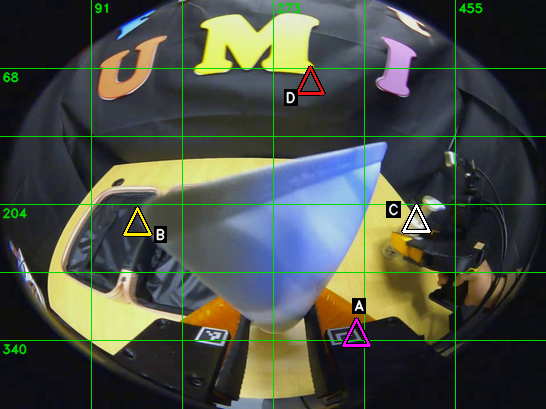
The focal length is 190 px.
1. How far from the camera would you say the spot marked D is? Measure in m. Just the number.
0.388
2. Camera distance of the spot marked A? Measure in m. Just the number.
0.058
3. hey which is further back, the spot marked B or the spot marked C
spot marked B
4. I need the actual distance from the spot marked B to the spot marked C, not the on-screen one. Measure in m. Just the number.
0.566
